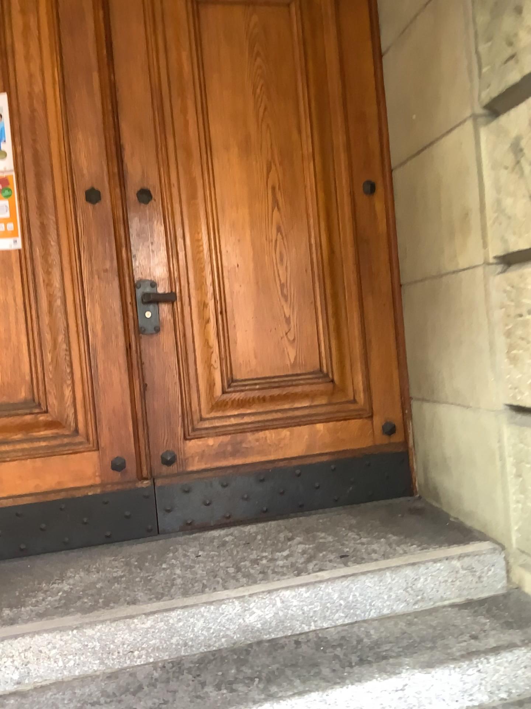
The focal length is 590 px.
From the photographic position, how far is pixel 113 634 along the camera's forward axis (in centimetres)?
177

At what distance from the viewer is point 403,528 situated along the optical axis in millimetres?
2252

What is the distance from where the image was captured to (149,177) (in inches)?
96.3

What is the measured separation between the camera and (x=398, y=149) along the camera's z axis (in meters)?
2.56

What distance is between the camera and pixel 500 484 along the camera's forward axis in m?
2.03

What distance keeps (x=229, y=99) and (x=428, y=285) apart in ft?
3.79

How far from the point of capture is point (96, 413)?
2.40 metres

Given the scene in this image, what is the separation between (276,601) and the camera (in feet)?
6.14

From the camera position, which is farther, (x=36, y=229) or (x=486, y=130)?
(x=36, y=229)

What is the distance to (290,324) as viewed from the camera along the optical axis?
8.45 feet

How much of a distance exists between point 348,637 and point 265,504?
784mm

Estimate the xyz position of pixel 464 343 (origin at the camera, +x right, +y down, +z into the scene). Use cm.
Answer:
(74, -1, 218)

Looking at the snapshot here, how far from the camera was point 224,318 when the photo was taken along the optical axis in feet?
8.27

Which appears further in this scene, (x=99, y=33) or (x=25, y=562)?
(x=99, y=33)

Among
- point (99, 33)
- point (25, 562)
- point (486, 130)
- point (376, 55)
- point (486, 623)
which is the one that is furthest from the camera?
point (376, 55)

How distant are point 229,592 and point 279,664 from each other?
0.86 feet

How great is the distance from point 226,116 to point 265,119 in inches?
6.7

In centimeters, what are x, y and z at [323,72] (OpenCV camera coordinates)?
(26, -122, 261)

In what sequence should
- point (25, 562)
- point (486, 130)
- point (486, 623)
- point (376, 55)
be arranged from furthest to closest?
1. point (376, 55)
2. point (25, 562)
3. point (486, 130)
4. point (486, 623)

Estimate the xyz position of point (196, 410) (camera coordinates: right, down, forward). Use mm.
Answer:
(-288, 267, 2492)

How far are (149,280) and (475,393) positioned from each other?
135 centimetres

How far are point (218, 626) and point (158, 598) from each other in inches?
8.3

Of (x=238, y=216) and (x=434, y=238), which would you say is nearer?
(x=434, y=238)
